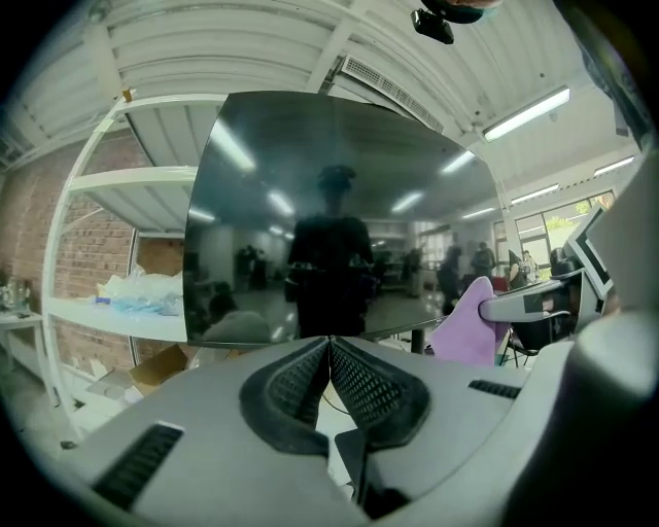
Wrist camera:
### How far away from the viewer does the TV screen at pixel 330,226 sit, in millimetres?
About 354 millimetres

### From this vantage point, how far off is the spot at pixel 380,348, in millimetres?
About 84 millimetres

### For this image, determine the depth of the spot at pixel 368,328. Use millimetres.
About 361 millimetres

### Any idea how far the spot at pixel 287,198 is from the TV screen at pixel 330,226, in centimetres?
About 11.7 centimetres

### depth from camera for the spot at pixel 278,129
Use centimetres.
About 33.4 centimetres

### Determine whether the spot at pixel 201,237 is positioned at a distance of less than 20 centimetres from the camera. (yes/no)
No

